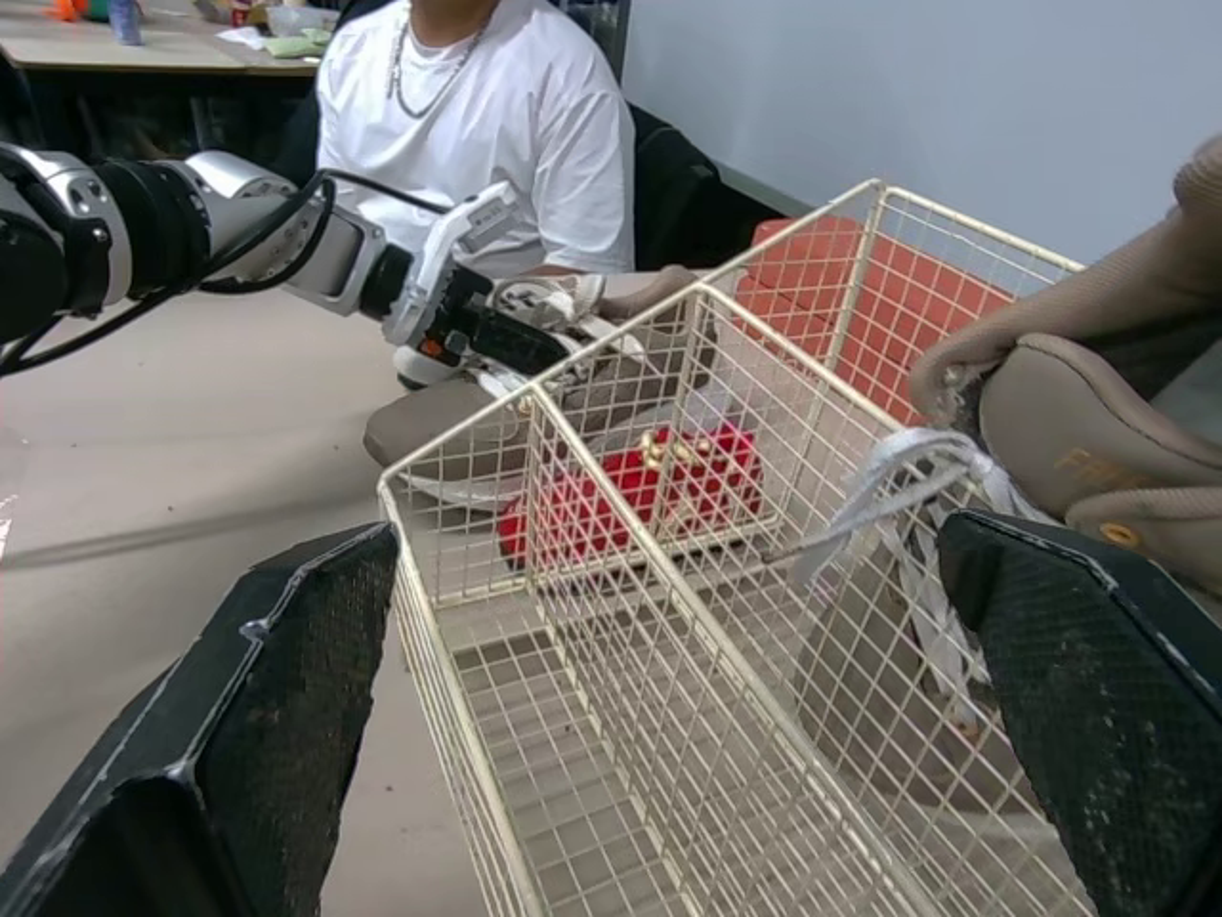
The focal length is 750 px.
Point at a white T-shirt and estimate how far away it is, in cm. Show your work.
Location: (480, 117)
Opposite edges: (317, 139), (632, 139)
Span in pixels = 632 - 317 = 315 px
True span: about 38.6 cm
Depth = focal length * true span / span in pixels = 750 * 38.6 / 315 = 91.9 cm
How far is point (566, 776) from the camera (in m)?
0.31
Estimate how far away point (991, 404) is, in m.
0.19
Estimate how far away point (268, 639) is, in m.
0.07
